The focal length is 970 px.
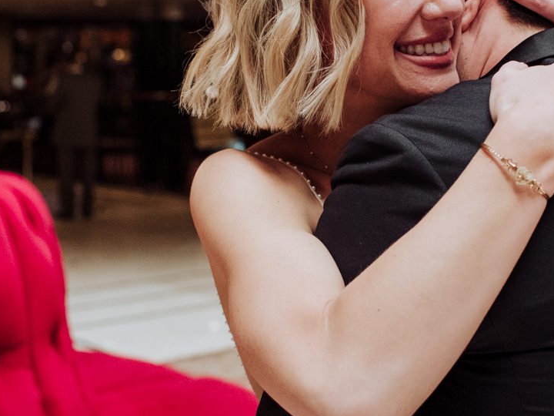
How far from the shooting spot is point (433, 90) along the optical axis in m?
1.28

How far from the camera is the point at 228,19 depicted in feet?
4.48

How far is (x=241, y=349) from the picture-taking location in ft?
3.44

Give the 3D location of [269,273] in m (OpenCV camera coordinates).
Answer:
(-0.01, 0.07, 1.03)

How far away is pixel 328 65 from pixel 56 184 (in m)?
16.1

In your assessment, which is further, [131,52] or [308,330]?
[131,52]

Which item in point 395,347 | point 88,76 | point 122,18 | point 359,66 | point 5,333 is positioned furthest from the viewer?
point 122,18

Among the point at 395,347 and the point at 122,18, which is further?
the point at 122,18

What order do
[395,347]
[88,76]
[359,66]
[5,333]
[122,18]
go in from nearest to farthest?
[395,347] < [359,66] < [5,333] < [88,76] < [122,18]

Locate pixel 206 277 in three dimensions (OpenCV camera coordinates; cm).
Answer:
(-60, 60, 855)

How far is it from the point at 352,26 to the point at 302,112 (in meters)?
0.13

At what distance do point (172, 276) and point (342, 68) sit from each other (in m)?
7.46

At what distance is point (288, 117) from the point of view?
129 centimetres

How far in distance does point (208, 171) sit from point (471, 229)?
0.54 meters

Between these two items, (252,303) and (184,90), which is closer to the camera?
(252,303)

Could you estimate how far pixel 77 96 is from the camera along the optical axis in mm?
12028

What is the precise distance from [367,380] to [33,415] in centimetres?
191

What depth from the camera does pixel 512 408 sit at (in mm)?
905

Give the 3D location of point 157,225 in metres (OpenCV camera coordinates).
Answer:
(-1.39, 0.20, 11.69)

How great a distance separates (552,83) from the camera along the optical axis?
37.7 inches

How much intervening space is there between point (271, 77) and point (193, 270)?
764cm

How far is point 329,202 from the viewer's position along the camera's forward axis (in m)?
1.01

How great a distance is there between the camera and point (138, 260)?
9.32 m
